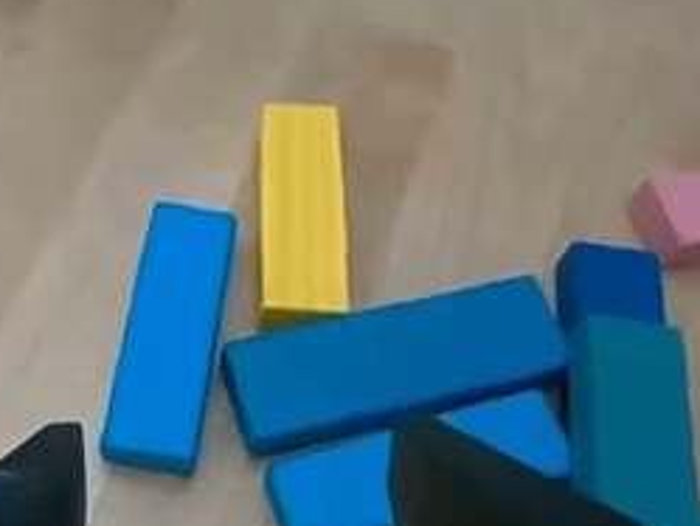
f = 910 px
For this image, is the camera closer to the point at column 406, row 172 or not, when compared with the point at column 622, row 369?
no
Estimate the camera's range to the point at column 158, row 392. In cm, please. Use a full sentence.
Relative to the camera, the point at column 158, row 392 sits at a depth of 22.7 centimetres.
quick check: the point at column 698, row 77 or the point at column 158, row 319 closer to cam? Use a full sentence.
When the point at column 698, row 77 and the point at column 158, row 319 are compared by distance to the camera, the closer is the point at column 158, row 319.
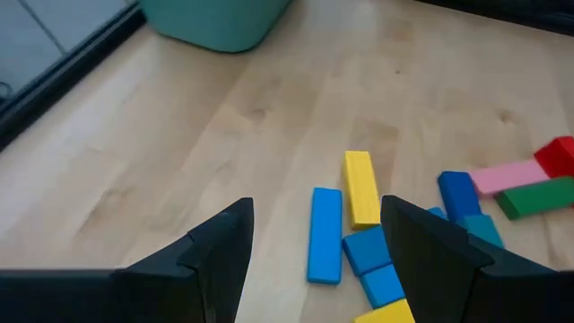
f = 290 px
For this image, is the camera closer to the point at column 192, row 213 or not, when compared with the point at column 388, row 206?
no
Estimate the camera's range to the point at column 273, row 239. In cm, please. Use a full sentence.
Relative to the camera, the point at column 273, row 239 sits at a depth of 23.7 centimetres.
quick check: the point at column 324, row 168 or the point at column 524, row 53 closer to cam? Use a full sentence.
When the point at column 324, row 168 and the point at column 524, row 53 are compared by distance to the camera, the closer is the point at column 324, row 168.
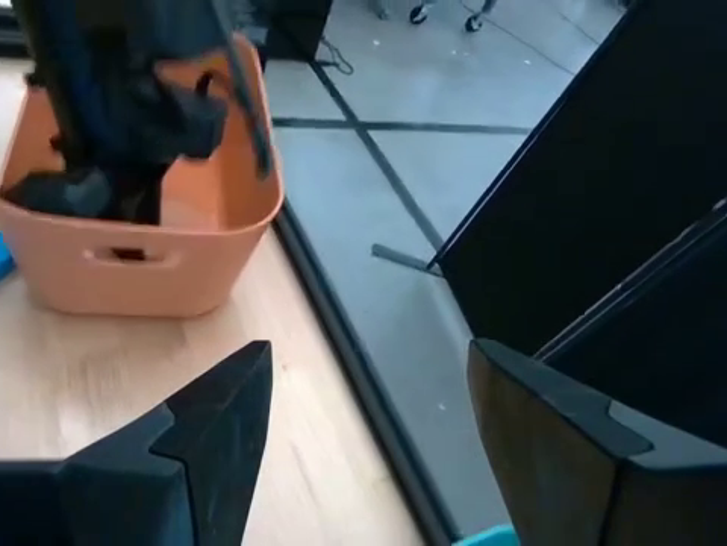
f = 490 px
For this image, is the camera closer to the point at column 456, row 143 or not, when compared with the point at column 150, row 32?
no
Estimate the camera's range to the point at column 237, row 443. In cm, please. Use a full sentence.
Relative to the camera, the point at column 237, row 443 sits at a depth of 7.8 centimetres.
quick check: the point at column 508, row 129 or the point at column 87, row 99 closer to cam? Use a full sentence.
When the point at column 508, row 129 and the point at column 87, row 99 are compared by distance to the camera, the closer is the point at column 87, row 99.
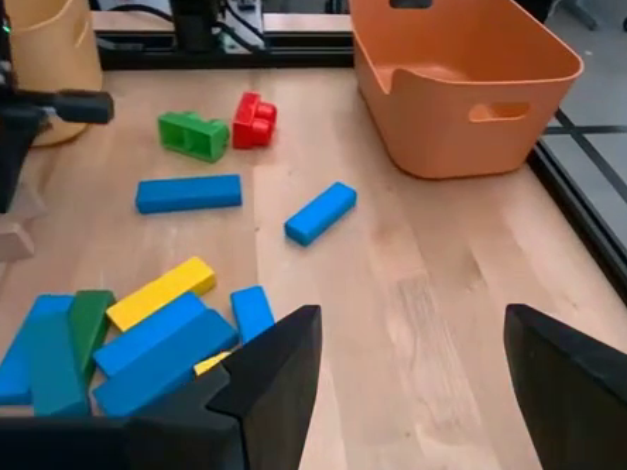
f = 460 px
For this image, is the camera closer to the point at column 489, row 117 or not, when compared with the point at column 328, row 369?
no
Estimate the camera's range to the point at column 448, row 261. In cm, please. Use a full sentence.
Relative to the camera, the point at column 448, row 261 sits at a depth of 38.7 centimetres.
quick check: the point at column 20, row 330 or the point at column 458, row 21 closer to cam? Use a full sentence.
When the point at column 20, row 330 and the point at column 458, row 21 are compared by distance to the camera, the closer is the point at column 20, row 330.
